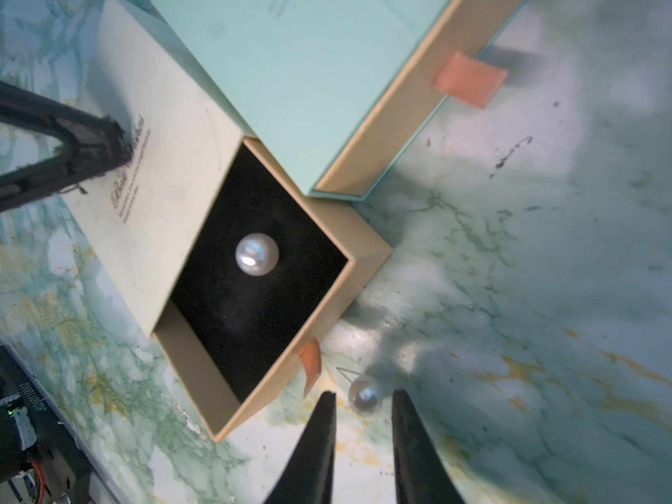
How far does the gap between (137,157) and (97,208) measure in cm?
3.8

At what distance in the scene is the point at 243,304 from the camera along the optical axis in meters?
0.109

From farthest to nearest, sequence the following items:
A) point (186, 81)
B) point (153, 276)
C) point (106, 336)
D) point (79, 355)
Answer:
1. point (79, 355)
2. point (106, 336)
3. point (153, 276)
4. point (186, 81)

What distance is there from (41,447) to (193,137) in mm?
342

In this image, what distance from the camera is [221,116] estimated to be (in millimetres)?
89

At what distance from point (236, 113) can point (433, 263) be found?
79mm

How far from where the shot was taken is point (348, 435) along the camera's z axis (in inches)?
4.65

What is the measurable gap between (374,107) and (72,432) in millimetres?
360

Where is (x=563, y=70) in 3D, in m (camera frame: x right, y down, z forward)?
(0.063, -0.047, 0.072)

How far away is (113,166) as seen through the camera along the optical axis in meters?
0.116

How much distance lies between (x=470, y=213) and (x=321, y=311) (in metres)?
0.055

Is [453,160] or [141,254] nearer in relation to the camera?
[453,160]

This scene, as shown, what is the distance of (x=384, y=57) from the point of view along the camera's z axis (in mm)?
63

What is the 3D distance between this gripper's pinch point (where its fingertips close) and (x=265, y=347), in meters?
0.038

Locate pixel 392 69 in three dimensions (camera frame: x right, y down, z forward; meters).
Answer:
(0.013, -0.039, 0.063)

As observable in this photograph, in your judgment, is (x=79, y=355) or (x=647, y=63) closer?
(x=647, y=63)

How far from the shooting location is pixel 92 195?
0.136 metres

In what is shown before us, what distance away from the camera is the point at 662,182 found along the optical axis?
6.5cm

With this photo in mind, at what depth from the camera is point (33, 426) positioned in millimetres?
279

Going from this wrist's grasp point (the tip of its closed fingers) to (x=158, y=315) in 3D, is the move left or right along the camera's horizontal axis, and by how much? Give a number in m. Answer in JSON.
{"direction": "left", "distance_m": 0.077}

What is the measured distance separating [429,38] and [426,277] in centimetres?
6.5

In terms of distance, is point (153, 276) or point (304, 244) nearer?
point (304, 244)

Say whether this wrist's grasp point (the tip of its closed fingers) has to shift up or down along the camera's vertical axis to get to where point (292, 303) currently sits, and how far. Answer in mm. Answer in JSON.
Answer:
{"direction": "up", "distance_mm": 33}

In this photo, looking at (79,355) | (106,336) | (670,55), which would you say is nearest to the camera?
(670,55)

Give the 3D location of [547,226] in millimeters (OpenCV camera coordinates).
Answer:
(62, -7, 78)

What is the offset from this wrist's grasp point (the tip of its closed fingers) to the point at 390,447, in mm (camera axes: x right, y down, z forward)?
(14, 21, 13)

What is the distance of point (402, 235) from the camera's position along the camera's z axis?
0.325 ft
